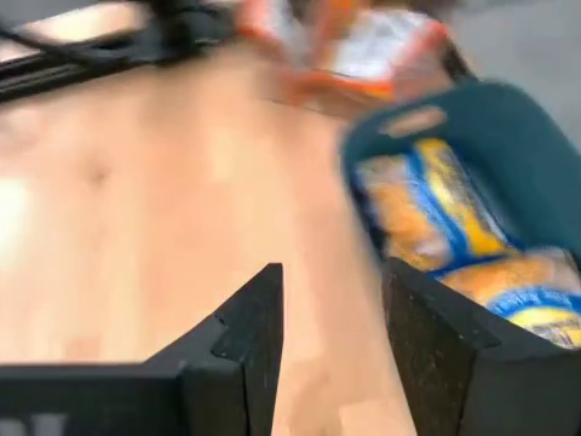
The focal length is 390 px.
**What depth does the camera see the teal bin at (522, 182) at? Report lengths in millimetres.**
383 millimetres

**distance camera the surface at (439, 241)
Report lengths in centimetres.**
36.9 centimetres

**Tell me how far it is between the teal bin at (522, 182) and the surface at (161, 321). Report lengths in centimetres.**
39.7 centimetres

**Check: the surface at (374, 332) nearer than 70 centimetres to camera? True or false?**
true

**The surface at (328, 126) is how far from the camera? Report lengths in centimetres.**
49.8 centimetres

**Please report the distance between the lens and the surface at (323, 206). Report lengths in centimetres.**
45.0 centimetres

